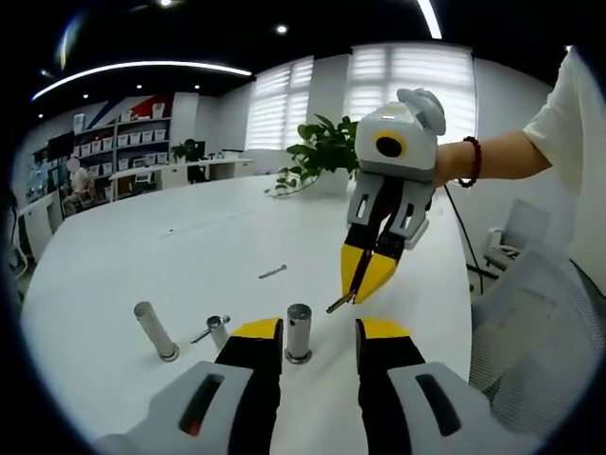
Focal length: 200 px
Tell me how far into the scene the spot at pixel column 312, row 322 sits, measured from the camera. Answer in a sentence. From the viewpoint of this photo, the spot at pixel column 312, row 322 is 22cm away.
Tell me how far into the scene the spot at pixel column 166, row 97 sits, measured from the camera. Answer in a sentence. From the viewpoint of this photo, the spot at pixel column 166, row 97 is 346cm away.
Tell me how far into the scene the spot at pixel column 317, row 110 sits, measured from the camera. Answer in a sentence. From the viewpoint of this photo, the spot at pixel column 317, row 110 is 275cm away.
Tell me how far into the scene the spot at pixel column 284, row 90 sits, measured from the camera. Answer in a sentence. From the viewpoint of this photo, the spot at pixel column 284, row 90 is 315cm away.
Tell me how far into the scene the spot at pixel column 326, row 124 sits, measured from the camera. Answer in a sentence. From the viewpoint of this photo, the spot at pixel column 326, row 124 is 80cm away.
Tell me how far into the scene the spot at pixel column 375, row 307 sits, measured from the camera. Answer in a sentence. From the viewpoint of this photo, the spot at pixel column 375, row 307 is 24cm away.
